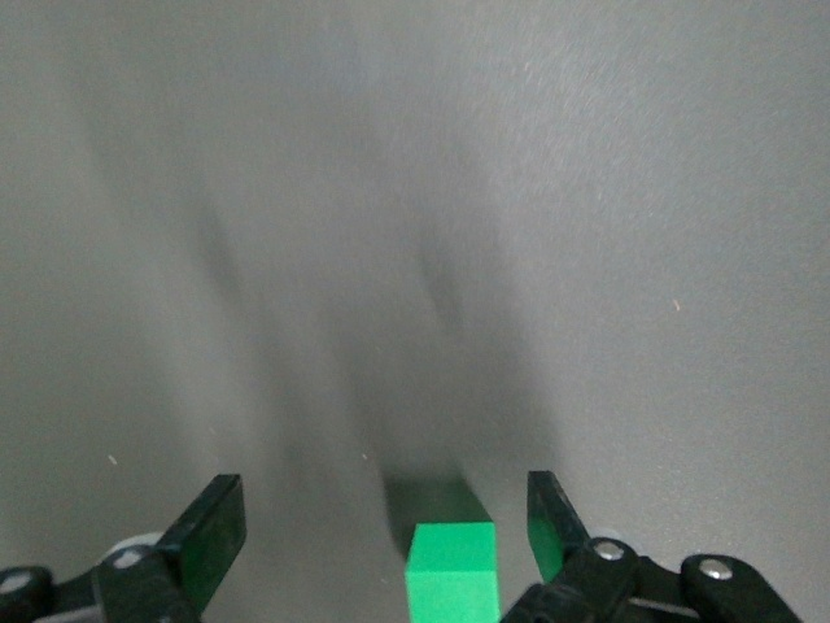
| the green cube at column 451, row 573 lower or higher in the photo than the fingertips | lower |
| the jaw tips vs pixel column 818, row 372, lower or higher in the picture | lower |
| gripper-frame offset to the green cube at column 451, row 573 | right 2.3cm, down 3.9cm, forward 2.6cm |
